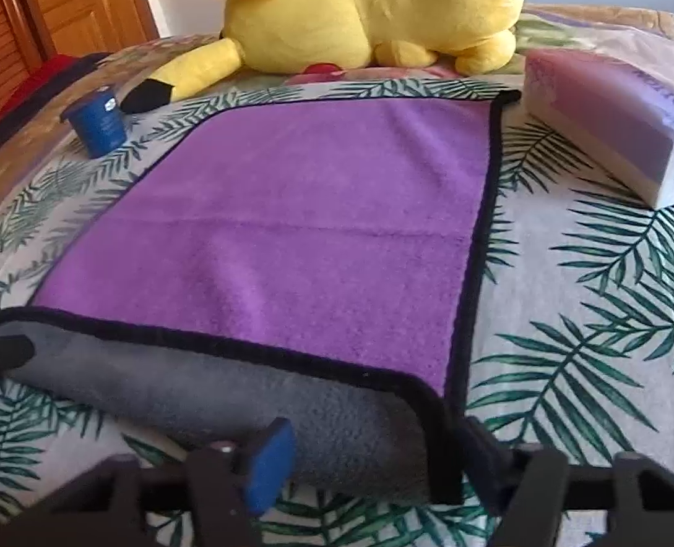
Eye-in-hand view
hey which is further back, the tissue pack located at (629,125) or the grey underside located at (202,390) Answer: The tissue pack
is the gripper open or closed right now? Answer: Open
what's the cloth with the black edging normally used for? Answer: It's normally used for wiping, cleaning or drying things.
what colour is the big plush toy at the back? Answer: Mostly yellow
